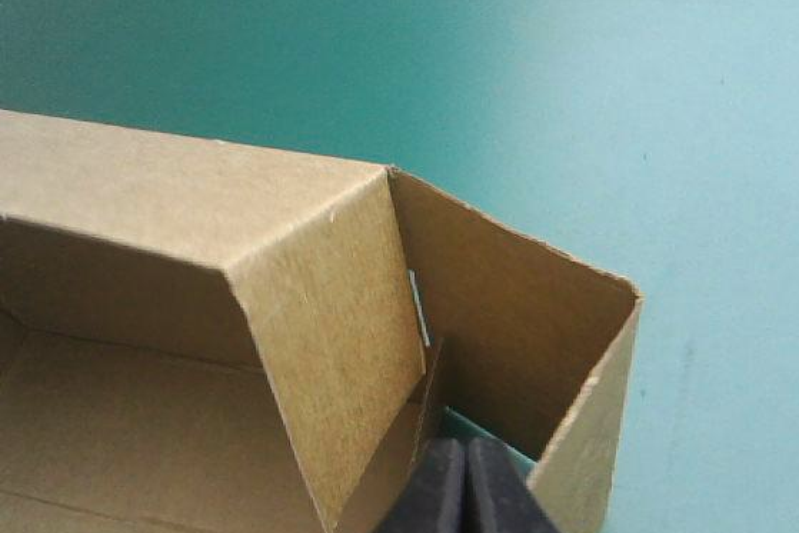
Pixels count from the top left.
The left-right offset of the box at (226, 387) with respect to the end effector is 127 millimeters left.
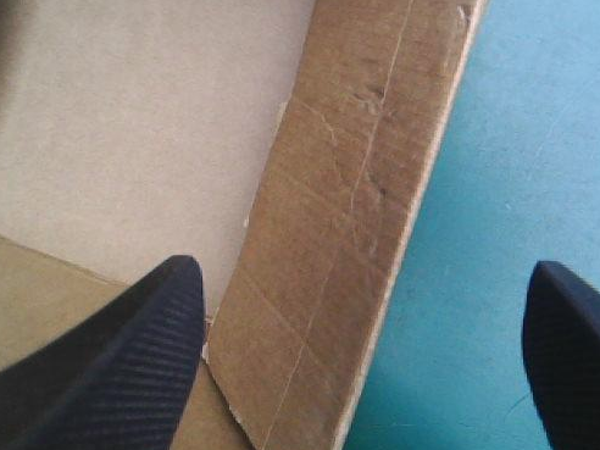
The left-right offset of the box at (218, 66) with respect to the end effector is 67 millimeters left.
